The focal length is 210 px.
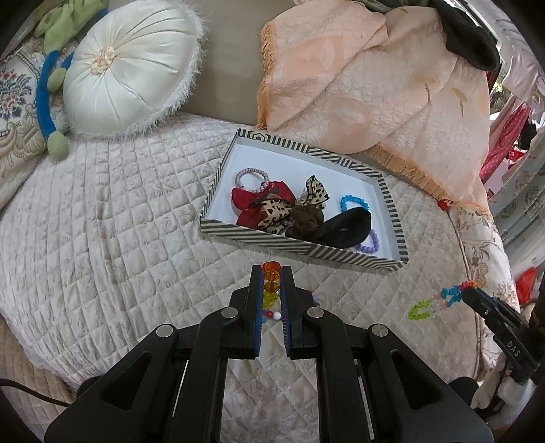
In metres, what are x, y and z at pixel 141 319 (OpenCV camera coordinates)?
(-0.145, 0.108, 0.186)

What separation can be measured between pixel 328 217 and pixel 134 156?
37.7cm

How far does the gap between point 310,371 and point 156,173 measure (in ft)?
1.233

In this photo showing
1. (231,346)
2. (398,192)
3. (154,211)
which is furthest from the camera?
(398,192)

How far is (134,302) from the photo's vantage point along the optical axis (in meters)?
0.196

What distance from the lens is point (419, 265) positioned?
34.0 cm

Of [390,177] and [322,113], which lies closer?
[322,113]

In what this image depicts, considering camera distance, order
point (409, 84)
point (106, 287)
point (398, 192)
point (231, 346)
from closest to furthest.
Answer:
point (231, 346) → point (106, 287) → point (409, 84) → point (398, 192)

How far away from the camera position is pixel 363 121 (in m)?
0.406

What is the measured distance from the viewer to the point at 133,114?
0.313 metres

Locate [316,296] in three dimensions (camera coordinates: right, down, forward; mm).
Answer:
(61, 95, 259)

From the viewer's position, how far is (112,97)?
0.897ft

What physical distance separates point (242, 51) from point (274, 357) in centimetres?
58.2

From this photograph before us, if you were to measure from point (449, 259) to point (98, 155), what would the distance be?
83.7 cm

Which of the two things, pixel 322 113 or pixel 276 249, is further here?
pixel 322 113

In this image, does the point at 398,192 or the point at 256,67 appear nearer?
the point at 256,67

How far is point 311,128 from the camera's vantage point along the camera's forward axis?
453 millimetres

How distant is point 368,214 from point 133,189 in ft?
1.214

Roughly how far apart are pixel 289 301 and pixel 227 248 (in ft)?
0.646

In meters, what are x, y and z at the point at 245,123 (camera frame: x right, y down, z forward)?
(-0.064, -0.259, 0.503)

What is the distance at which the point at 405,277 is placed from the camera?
31.4 cm

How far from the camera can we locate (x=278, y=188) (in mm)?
329

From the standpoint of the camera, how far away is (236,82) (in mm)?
427
